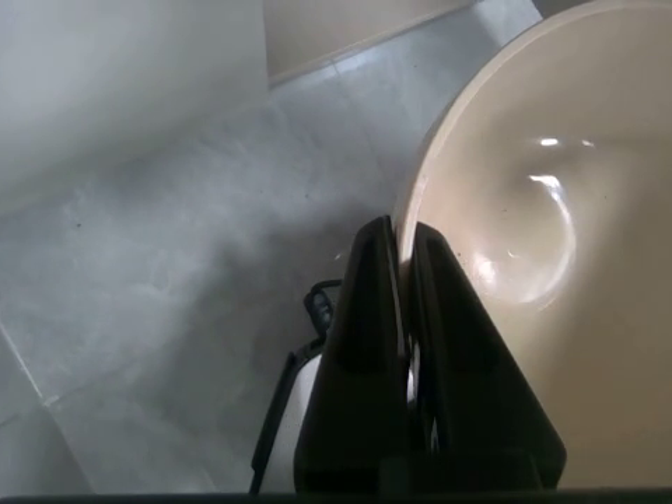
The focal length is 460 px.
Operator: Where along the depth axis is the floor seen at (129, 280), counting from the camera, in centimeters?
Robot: 62.9 centimeters
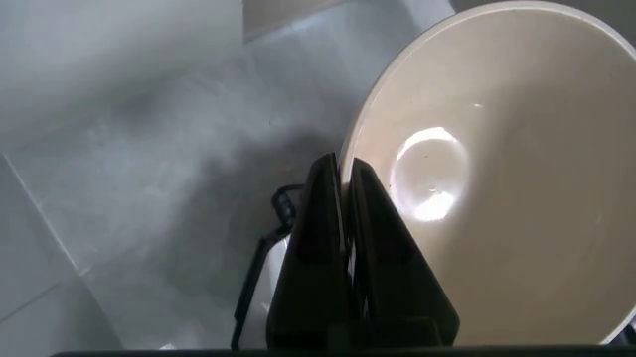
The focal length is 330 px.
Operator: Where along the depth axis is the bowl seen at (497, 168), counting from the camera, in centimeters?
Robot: 17.2 centimeters
